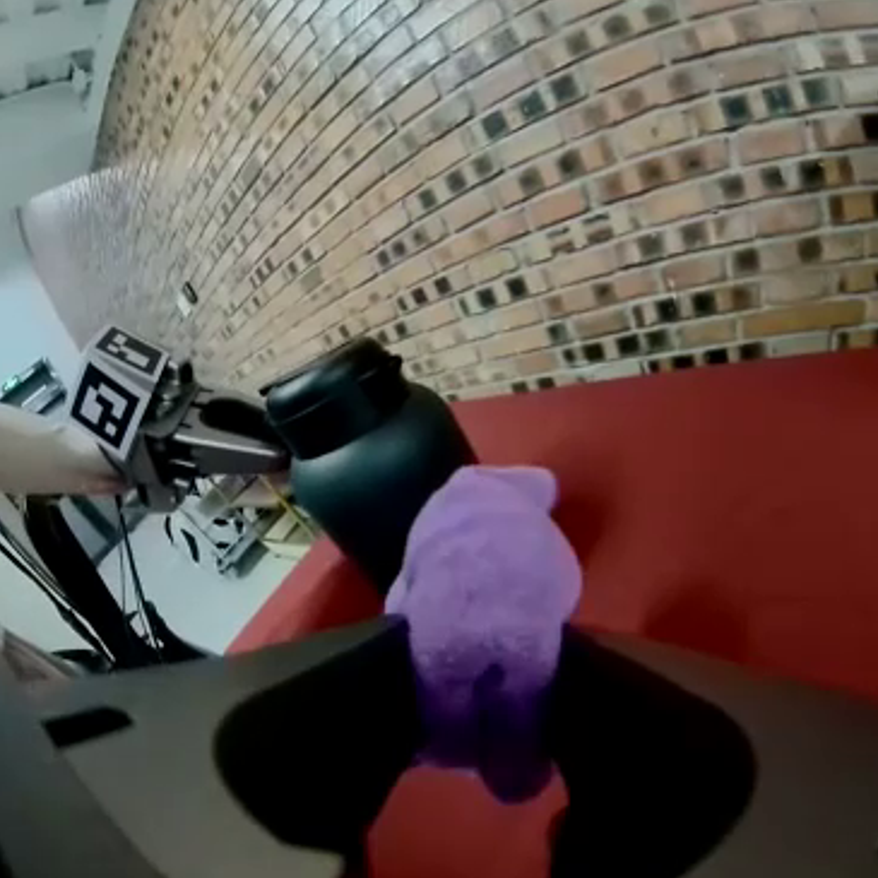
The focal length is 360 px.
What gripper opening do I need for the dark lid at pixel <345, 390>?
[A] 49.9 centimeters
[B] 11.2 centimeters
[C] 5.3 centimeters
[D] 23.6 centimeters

[C]

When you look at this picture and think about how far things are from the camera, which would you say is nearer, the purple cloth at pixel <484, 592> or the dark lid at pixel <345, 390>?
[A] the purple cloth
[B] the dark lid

[A]

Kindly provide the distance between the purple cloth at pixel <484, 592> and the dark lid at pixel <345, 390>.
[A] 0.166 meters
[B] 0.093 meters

[A]

